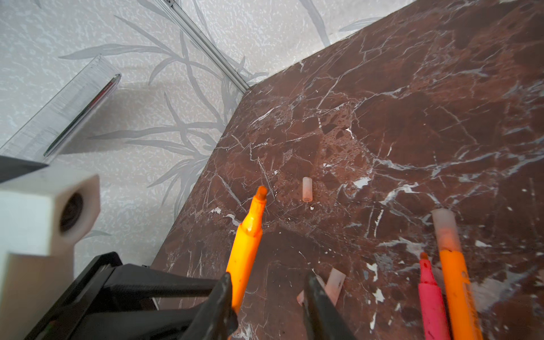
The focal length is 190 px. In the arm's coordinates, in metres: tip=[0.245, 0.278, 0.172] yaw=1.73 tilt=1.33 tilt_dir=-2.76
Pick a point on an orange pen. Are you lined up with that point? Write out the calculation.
Orange pen: at (250, 229)
Spot straight below the gripper: (375, 323)
Gap right in the picture ≈ -0.003 m
Gap up in the picture ≈ 0.024 m
Picture right, in the arm's axes = (cos(yaw), sin(yaw)) = (cos(1.73), sin(1.73)) = (-0.159, 0.987)
Picture up, in the arm's axes = (-sin(yaw), cos(yaw)) = (-0.987, -0.159)
Move = gap right * picture right + gap up * picture up = -0.003 * (-0.159, 0.987) + 0.024 * (-0.987, -0.159) = (-0.023, -0.007) m
Target = tip + move = (0.245, 0.278) + (-0.023, -0.007) = (0.222, 0.271) m
Distance to move = sqrt((-0.023)^2 + (-0.007)^2) = 0.024 m
Lined up (within 0.02 m)? 0.024 >= 0.02, so no
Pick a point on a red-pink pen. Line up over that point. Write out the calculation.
Red-pink pen: at (433, 310)
Spot straight below the gripper: (375, 323)
Gap right in the picture ≈ 0.049 m
Gap up in the picture ≈ 0.001 m
Picture right, in the arm's axes = (cos(yaw), sin(yaw)) = (cos(1.73), sin(1.73)) = (-0.159, 0.987)
Picture up, in the arm's axes = (-sin(yaw), cos(yaw)) = (-0.987, -0.159)
Move = gap right * picture right + gap up * picture up = 0.049 * (-0.159, 0.987) + 0.001 * (-0.987, -0.159) = (-0.009, 0.048) m
Target = tip + move = (0.245, 0.278) + (-0.009, 0.048) = (0.236, 0.326) m
Distance to move = sqrt((-0.009)^2 + 0.048^2) = 0.049 m
Lined up to begin with (within 0.02 m)? 0.049 >= 0.02, so no
